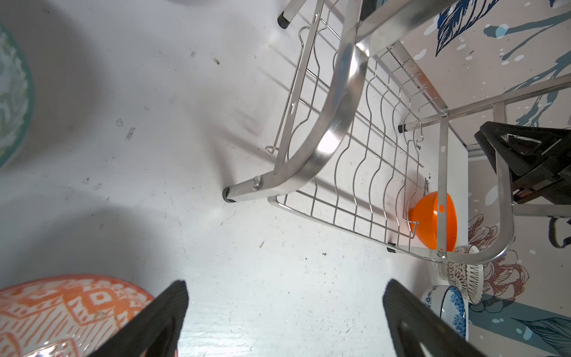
Prompt: Am I, at my fingertips, closer than 70 centimetres to the rack leg near column 286, row 19?
Response: Yes

